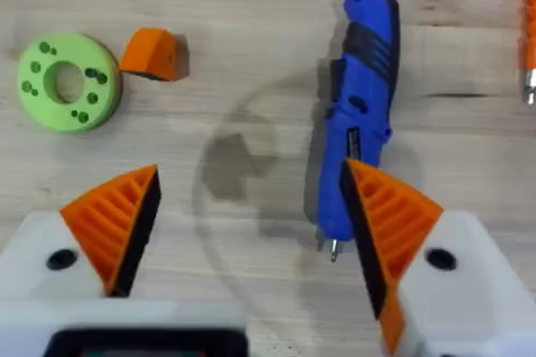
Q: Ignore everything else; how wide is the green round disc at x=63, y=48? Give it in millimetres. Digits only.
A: 91
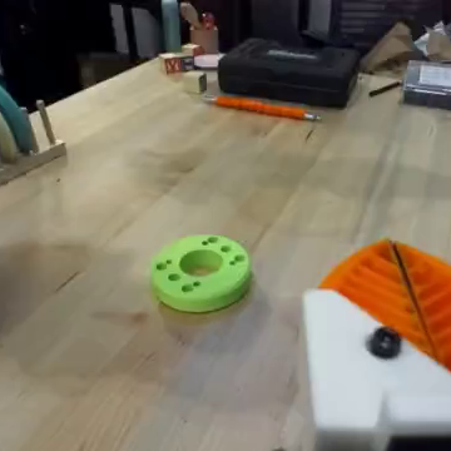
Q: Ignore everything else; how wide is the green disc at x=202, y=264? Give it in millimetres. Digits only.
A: 84
